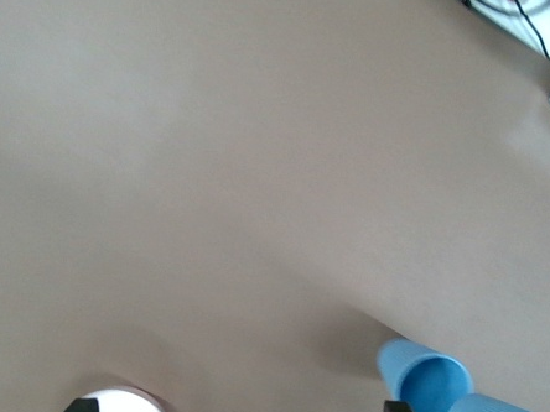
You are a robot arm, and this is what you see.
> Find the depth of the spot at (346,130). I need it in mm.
The depth is 576 mm.
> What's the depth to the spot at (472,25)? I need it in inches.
The camera is 23.2 in from the spot at (472,25).
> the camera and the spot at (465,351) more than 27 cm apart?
Yes
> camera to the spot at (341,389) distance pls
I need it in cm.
Close to 57.4 cm.
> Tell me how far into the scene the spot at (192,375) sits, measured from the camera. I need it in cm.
I'd estimate 55.7 cm.
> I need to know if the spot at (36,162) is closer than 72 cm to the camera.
Yes
